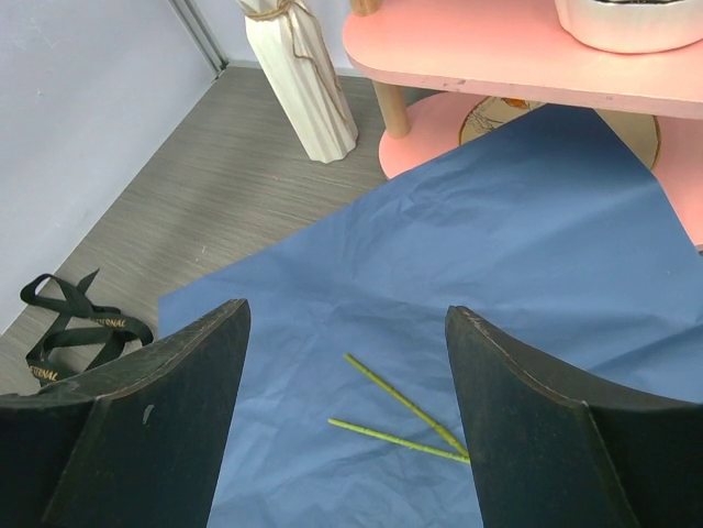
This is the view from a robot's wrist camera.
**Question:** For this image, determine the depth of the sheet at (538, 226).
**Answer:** 417 millimeters

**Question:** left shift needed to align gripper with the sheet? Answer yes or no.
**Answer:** no

